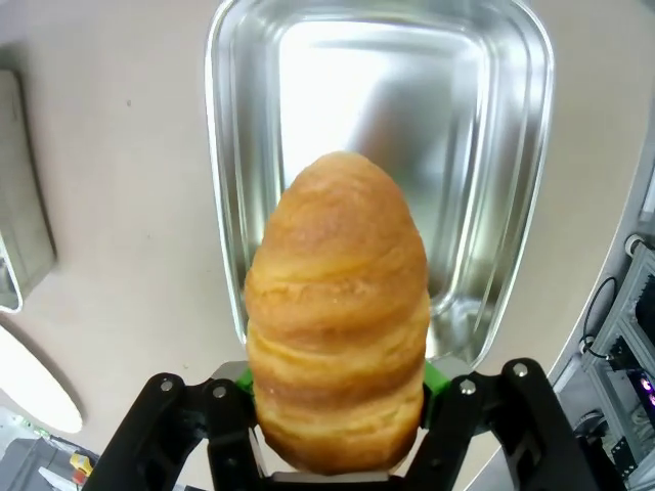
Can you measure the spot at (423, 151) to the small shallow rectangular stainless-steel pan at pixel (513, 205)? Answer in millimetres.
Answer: ~52 mm.
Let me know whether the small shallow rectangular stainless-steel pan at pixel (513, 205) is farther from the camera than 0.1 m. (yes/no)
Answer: Yes.
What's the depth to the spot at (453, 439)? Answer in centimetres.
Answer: ~8.1 cm.
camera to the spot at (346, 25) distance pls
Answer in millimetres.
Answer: ~143 mm.
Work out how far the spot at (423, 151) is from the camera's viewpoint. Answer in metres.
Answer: ~0.168 m.
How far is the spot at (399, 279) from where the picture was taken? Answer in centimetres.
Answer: ~9.1 cm.
